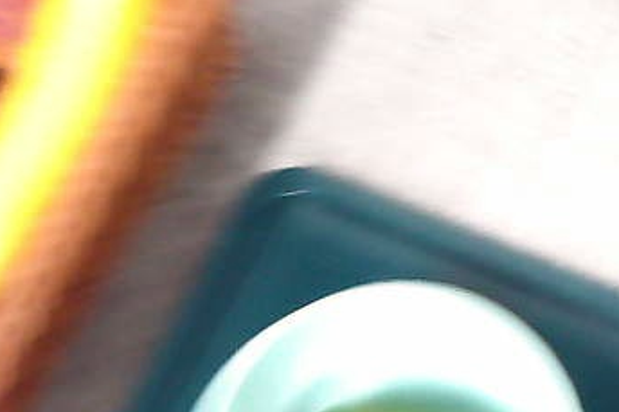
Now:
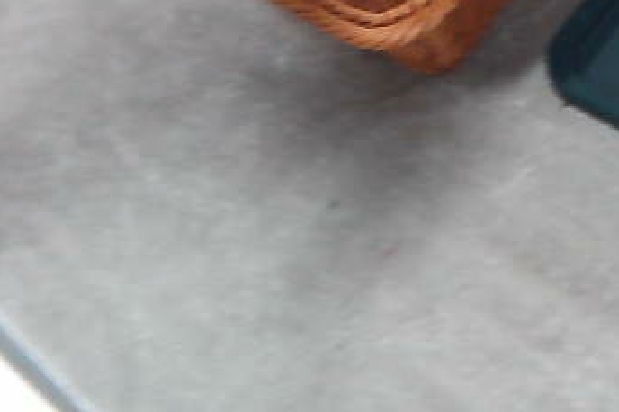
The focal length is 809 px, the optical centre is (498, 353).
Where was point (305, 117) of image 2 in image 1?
out of view
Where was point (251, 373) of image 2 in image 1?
out of view
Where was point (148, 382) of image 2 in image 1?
out of view
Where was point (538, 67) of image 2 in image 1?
out of view
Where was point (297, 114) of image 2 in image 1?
out of view
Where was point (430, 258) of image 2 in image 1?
out of view
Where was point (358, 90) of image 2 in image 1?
out of view
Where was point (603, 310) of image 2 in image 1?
out of view
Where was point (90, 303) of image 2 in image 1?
out of view
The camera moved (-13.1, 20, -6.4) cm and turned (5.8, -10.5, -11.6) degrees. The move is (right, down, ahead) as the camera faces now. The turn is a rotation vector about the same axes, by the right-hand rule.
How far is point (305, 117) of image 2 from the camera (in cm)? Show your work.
Match in image 1: out of view, so can't triangulate
Estimated depth ~ 42.9 cm
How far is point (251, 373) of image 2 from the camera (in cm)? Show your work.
Match in image 1: out of view, so can't triangulate
Estimated depth ~ 37.8 cm
